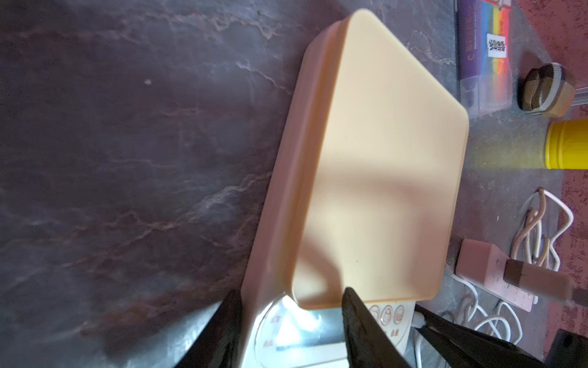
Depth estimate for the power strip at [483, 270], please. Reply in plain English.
Looks like 21.6 centimeters.
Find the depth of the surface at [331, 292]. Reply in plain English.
Roughly 9.5 centimeters from the viewpoint.
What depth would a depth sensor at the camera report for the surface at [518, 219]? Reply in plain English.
Approximately 35.5 centimeters.
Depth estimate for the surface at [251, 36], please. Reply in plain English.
9.9 centimeters, roughly.
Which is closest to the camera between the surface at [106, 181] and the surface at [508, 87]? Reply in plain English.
The surface at [106, 181] is nearer.
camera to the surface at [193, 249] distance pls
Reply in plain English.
9.2 centimeters from the camera.
